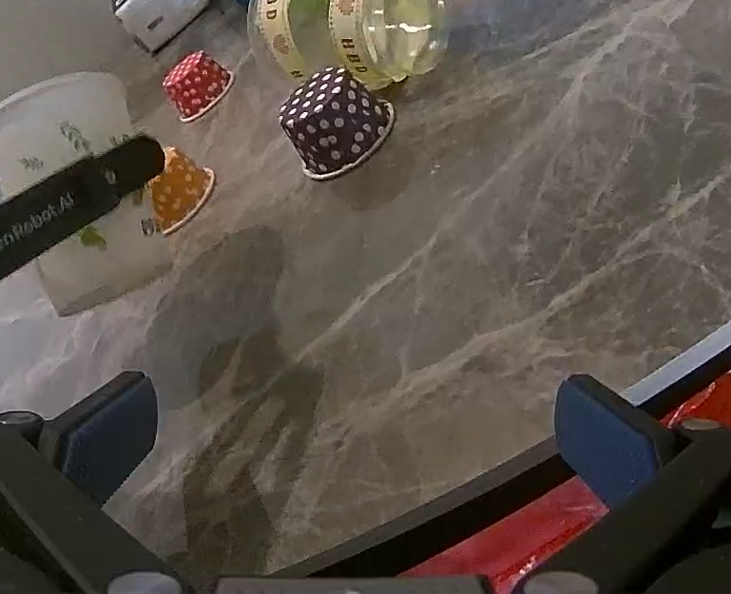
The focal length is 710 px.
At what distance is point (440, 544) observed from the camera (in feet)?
0.584

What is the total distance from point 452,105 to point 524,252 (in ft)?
0.326

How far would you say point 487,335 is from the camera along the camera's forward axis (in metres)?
0.201

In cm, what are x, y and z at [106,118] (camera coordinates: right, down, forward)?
(-9.7, -6.6, 24.8)

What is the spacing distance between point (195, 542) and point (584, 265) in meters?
0.148

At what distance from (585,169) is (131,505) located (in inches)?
7.81

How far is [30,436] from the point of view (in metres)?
0.097

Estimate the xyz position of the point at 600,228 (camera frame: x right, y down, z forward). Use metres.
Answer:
(0.069, -0.019, 0.199)

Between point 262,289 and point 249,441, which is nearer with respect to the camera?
point 249,441

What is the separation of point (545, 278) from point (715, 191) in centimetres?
5.6

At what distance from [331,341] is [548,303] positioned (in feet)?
0.258

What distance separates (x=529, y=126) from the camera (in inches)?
9.72

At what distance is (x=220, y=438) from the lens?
24.3cm

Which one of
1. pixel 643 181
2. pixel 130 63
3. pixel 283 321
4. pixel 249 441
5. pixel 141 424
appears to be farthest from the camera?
pixel 130 63

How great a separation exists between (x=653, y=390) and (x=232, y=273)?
0.198 metres

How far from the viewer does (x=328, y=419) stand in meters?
0.218

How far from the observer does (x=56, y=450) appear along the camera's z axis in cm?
9.8

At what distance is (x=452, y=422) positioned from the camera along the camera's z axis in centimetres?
18.9

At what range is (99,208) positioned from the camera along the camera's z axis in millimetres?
210

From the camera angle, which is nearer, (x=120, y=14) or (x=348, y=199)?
(x=348, y=199)

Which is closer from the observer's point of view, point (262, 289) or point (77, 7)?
point (262, 289)

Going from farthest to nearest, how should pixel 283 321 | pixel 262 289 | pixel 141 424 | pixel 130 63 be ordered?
pixel 130 63 → pixel 262 289 → pixel 283 321 → pixel 141 424

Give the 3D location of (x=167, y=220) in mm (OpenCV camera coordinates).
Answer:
(-105, -40, 367)
